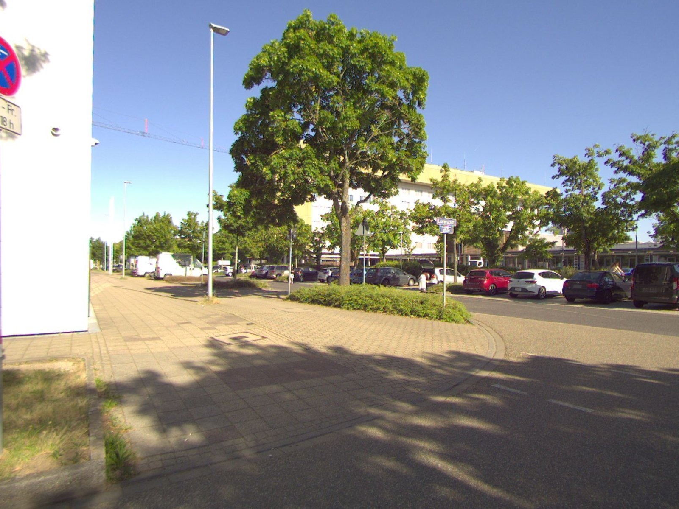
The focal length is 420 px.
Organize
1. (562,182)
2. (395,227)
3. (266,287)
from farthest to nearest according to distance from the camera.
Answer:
(395,227) > (562,182) > (266,287)

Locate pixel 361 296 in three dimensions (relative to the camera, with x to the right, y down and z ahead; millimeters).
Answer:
(651, 1220, 12565)

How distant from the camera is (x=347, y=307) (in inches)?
472

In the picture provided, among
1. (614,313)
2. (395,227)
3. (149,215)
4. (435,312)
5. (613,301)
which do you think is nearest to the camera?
(435,312)

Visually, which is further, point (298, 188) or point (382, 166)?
point (382, 166)

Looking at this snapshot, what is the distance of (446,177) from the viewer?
90.5 ft

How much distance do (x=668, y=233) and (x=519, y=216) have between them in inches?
604

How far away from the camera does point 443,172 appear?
87.1 ft

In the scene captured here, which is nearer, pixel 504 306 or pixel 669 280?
pixel 504 306

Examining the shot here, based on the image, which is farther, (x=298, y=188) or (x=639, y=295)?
(x=639, y=295)

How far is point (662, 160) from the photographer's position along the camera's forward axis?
22064 millimetres

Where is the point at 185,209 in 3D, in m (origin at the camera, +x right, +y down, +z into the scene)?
(-14.16, -3.93, 38.15)

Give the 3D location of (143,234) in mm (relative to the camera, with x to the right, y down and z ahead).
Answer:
(-25176, -2481, 53186)

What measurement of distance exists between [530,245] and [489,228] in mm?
19077

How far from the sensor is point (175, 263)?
38.5m

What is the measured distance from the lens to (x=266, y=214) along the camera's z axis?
1576 centimetres

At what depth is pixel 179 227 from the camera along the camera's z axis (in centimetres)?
3773

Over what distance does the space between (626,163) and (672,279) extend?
11.4 metres

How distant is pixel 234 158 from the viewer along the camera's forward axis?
15746mm

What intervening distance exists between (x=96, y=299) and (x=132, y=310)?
397 cm

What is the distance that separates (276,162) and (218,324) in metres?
5.81

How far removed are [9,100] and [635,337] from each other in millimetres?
10607

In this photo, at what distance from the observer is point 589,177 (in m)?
30.2
